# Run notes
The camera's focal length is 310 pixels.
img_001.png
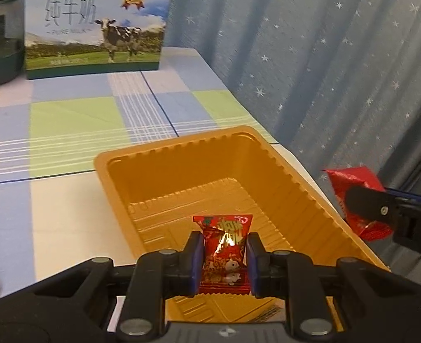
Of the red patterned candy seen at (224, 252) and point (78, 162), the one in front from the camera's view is the red patterned candy seen at (224, 252).
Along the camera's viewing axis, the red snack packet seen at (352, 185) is 195 mm out.
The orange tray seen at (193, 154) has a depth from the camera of 372 mm.
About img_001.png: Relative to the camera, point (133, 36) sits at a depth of 539 mm.
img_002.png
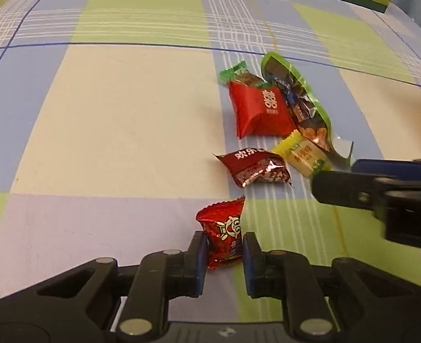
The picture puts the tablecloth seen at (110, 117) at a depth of 223 mm.
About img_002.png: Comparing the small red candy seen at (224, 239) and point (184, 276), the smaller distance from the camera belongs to point (184, 276).
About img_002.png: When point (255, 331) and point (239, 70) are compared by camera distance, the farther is point (239, 70).
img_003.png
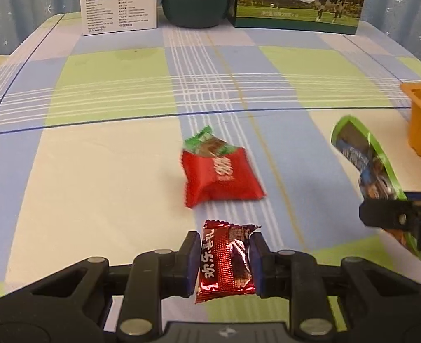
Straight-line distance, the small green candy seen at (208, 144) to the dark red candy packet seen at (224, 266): 142 mm.
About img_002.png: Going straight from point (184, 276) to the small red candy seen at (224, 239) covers 59 mm.
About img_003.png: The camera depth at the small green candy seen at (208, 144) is 270 mm.
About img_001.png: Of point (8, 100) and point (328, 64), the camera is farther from point (328, 64).
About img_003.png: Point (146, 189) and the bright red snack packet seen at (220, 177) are 64 mm apart.
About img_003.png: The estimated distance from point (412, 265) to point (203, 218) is 177 mm.
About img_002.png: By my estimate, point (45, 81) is 237 mm from the camera.
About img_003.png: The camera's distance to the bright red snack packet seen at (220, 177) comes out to 227 mm.
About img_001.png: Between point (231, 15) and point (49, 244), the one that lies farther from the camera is point (231, 15).
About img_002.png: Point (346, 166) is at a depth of 227 mm.
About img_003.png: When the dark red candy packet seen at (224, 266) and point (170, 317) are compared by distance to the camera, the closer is the dark red candy packet seen at (224, 266).
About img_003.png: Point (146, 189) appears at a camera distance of 248 mm.
